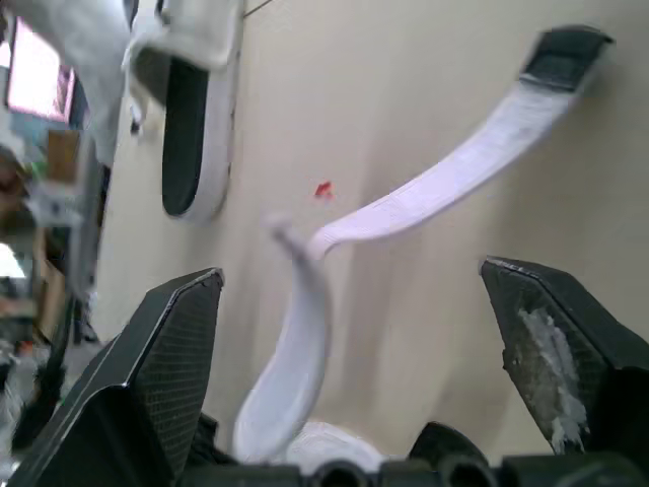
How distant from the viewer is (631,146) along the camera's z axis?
0.104 meters

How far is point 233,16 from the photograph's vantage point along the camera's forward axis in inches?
11.31

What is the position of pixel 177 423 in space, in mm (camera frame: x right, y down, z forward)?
(-26, 31, 69)

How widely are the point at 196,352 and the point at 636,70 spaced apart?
13.5cm

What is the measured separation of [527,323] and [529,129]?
6.2 centimetres

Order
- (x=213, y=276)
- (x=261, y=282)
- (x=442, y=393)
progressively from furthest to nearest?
1. (x=261, y=282)
2. (x=442, y=393)
3. (x=213, y=276)

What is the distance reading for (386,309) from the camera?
0.536 ft

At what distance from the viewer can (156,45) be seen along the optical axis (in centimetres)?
27.9

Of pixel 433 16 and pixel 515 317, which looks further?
pixel 433 16

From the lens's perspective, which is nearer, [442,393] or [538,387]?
[538,387]

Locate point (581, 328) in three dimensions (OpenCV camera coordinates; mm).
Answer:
(42, 13, 63)

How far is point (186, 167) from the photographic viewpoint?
0.301 meters

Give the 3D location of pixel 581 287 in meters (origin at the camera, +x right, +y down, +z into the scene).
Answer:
(0.048, 0.008, 0.072)

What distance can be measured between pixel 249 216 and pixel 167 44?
0.138 m

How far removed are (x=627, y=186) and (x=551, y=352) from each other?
0.208ft

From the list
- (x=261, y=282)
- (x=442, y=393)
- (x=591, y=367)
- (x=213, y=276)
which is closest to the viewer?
(x=591, y=367)

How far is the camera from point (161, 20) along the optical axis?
0.274 metres

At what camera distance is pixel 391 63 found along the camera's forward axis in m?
0.183

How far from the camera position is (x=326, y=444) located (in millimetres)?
161

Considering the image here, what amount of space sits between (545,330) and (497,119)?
66 mm

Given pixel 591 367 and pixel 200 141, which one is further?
pixel 200 141

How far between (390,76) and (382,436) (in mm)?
158

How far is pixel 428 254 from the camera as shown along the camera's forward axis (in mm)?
150
